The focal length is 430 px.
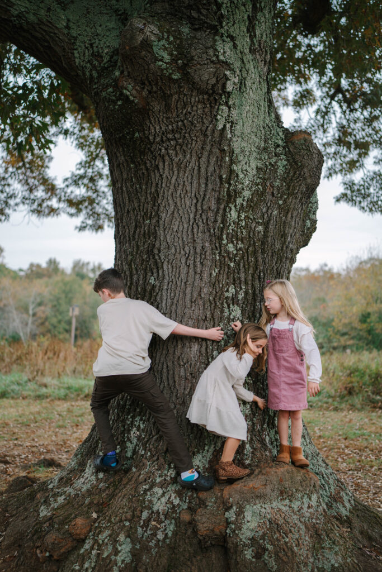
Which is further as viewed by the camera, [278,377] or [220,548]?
[278,377]

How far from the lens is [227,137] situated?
3.24 meters

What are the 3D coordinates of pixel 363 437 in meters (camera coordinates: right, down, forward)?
(2.66, 2.34, 6.58)

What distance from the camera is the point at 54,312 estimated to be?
33.0 m

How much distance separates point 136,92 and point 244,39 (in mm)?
1013

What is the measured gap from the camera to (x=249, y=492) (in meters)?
2.72

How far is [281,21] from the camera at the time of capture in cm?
604

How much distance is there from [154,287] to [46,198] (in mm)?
6817

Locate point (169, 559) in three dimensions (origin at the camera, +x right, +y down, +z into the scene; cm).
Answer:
(-13, 168, 262)

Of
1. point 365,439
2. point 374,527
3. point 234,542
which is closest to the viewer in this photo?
point 234,542

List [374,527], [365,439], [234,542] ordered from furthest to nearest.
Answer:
[365,439] > [374,527] > [234,542]

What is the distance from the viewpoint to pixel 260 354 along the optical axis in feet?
10.8

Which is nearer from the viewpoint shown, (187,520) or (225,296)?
(187,520)

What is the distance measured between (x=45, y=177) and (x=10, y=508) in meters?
7.21

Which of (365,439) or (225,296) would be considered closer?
(225,296)

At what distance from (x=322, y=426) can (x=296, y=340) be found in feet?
16.0

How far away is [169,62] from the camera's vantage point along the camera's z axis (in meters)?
3.09

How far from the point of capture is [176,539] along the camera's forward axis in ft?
8.75

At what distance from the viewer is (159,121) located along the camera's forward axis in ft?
10.6

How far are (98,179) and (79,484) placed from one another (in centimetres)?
736

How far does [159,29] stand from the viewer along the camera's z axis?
10.2 feet

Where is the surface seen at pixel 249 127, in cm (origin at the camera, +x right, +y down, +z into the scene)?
(46, -124, 336)

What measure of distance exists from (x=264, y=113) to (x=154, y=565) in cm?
336
